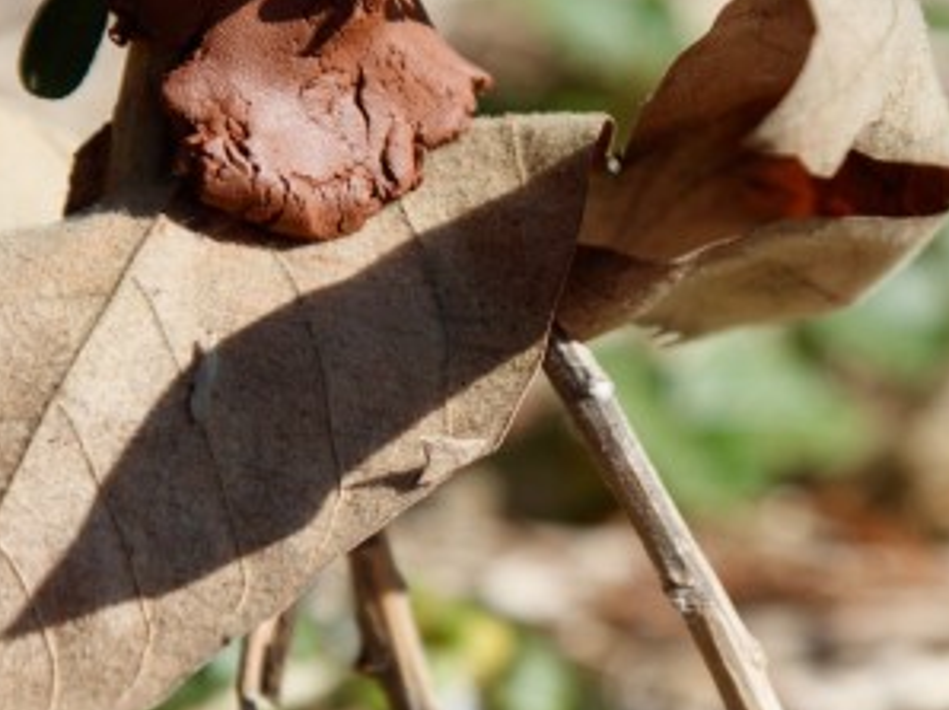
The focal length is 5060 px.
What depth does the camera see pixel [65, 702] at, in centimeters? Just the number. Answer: 44.1
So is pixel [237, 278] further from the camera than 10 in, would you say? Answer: Yes.
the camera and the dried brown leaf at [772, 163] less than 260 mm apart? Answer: No.
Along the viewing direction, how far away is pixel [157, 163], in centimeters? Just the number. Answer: 45.9
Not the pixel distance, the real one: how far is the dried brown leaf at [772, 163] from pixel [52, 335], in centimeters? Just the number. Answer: 6.6
